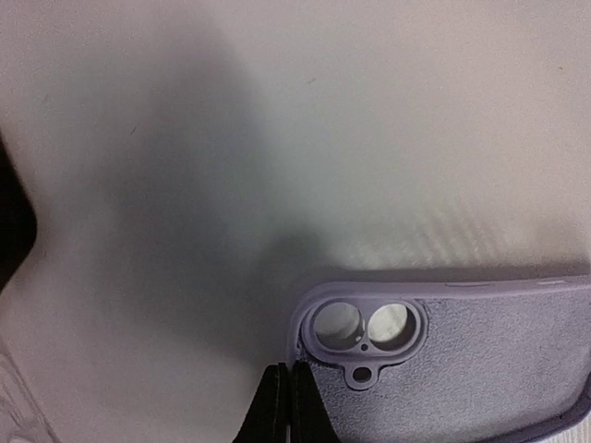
point (x=336, y=102) camera distance = 10cm
point (x=54, y=422) depth value = 10cm
estimated depth of point (x=62, y=133) = 10cm
point (x=238, y=137) depth estimate = 10cm
distance camera to point (x=28, y=81) = 10cm
point (x=115, y=31) depth (from camera) = 10cm
point (x=115, y=31) ↔ point (x=62, y=133) distance = 5cm
